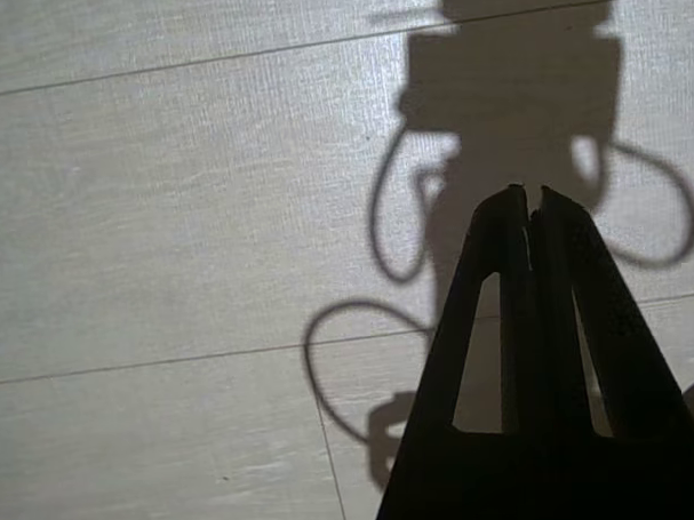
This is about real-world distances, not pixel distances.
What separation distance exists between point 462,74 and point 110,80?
0.724 feet

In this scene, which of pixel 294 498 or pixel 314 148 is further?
pixel 294 498

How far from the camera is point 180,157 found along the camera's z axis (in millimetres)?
500

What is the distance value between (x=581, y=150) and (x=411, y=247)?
0.416ft

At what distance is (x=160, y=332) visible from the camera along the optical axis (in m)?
0.54

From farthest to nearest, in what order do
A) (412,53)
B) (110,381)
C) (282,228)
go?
(110,381) → (282,228) → (412,53)

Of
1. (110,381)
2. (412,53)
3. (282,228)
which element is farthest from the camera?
(110,381)

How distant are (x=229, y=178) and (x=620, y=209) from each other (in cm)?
25.4

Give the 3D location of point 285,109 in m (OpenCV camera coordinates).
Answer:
(-0.037, -0.095, 0.478)

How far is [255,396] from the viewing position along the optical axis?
54.8cm

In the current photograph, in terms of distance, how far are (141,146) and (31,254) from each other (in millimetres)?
113

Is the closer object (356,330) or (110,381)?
(356,330)

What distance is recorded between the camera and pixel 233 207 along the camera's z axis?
505 millimetres

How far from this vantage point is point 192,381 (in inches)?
21.74

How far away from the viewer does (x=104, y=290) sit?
54.1cm

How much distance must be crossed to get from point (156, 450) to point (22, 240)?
17.6 cm

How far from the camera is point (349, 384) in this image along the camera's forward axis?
531 mm

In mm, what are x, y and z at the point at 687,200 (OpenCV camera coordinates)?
(218, -38, 451)

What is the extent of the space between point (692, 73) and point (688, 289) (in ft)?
0.46

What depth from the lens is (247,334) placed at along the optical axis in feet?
1.75

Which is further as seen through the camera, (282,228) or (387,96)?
(282,228)

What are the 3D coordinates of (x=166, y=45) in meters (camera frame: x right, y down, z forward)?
(-0.109, -0.133, 0.479)

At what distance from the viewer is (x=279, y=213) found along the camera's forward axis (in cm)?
50.0
